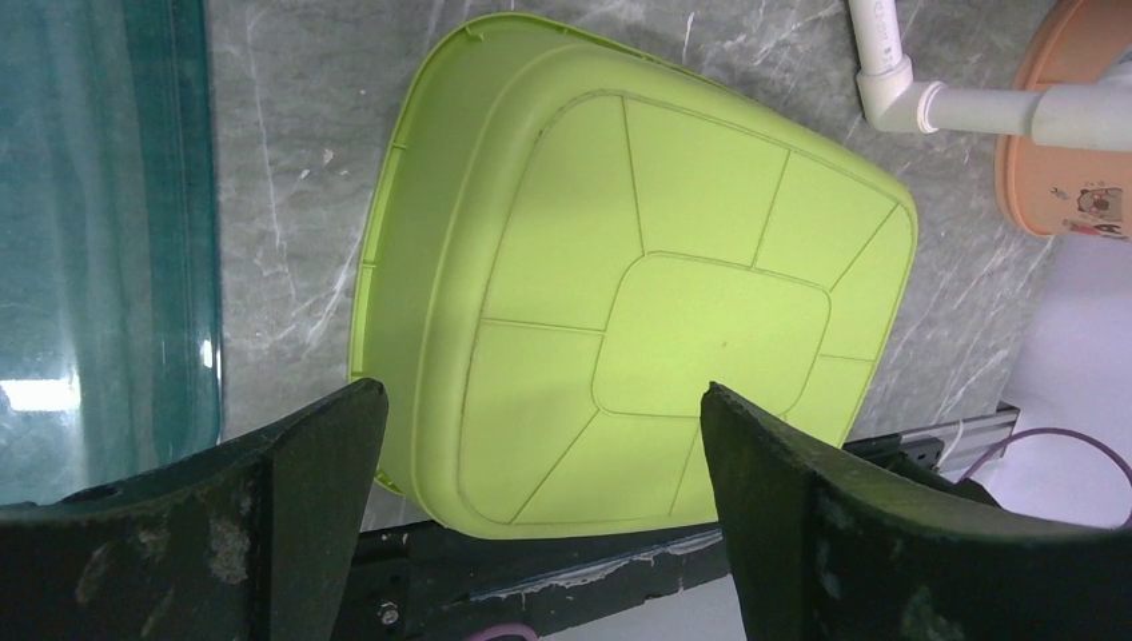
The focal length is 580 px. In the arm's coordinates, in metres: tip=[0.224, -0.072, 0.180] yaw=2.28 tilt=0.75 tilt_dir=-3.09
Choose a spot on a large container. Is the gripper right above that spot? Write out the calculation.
Large container: pixel (642, 295)
Going straight down, the gripper lands at: (412, 286)
Gap right in the image ≈ 0.102 m
Gap up in the image ≈ -0.010 m
Image right, in the arm's axes = (cos(yaw), sin(yaw)) = (cos(2.28), sin(2.28)) = (-0.651, 0.759)
Image up, in the arm's axes = (-sin(yaw), cos(yaw)) = (-0.759, -0.651)
Move = gap right × image right + gap up × image up = 0.102 × (-0.651, 0.759) + (-0.010) × (-0.759, -0.651) = (-0.059, 0.084) m
Goal = tip + move = (0.224, -0.072) + (-0.059, 0.084) = (0.165, 0.012) m
Length of the move = √((-0.059)² + 0.084²) = 0.103 m
Lined up (within 0.02 m)? 0.103 ≥ 0.02, so no
